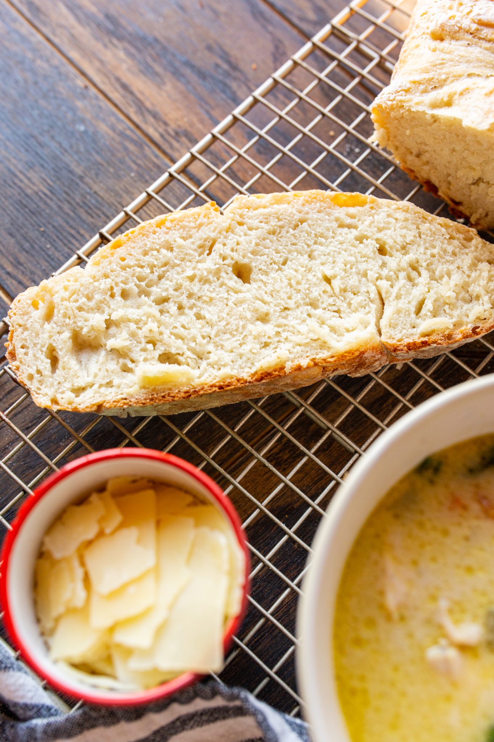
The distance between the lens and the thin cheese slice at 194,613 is 28.4 cm.
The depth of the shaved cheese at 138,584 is 28.6 cm.
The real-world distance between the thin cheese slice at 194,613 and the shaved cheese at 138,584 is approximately 2.0 cm.
